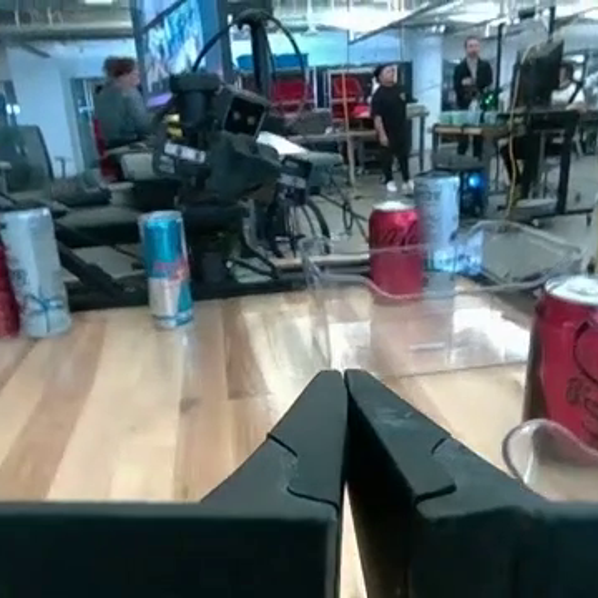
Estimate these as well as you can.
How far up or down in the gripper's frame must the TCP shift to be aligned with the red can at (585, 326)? down: 3.0 in
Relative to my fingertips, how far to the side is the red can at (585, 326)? right: 6.8 in
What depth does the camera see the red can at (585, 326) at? 13.1 in
